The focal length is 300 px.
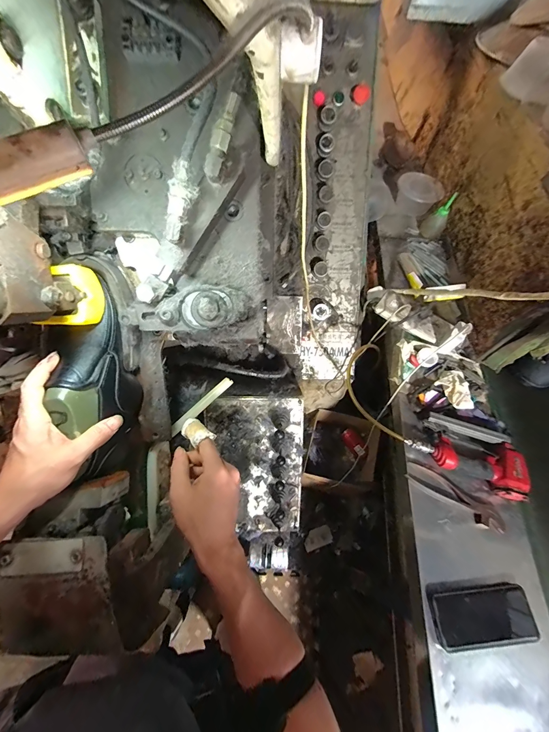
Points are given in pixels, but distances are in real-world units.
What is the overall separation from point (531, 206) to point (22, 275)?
84.8 centimetres

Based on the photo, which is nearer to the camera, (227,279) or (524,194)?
(227,279)

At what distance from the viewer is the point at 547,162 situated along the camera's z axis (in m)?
0.580

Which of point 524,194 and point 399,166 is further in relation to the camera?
point 399,166

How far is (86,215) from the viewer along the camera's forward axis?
0.334m

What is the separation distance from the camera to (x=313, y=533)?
1209mm

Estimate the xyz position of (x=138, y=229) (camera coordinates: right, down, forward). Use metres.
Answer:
(-0.156, -0.157, 0.347)

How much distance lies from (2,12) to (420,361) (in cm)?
78.1

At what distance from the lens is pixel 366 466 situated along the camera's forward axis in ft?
3.655

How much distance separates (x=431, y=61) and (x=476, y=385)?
1.190 meters

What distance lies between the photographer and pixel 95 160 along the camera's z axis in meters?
0.257

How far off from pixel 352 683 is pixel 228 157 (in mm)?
1410

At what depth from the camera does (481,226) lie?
76.5 cm

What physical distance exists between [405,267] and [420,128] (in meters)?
0.677

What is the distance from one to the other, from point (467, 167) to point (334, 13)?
0.499 metres

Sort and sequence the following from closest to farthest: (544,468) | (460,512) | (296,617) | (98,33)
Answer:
(98,33), (460,512), (544,468), (296,617)

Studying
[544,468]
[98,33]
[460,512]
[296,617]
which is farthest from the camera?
[296,617]

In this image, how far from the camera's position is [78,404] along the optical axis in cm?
35.1

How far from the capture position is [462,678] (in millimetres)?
487

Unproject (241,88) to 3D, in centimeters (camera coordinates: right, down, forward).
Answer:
(-3.4, -28.5, 31.2)

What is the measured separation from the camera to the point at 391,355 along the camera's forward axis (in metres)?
0.756

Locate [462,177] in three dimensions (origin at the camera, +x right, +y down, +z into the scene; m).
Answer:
(0.538, -0.539, 0.868)
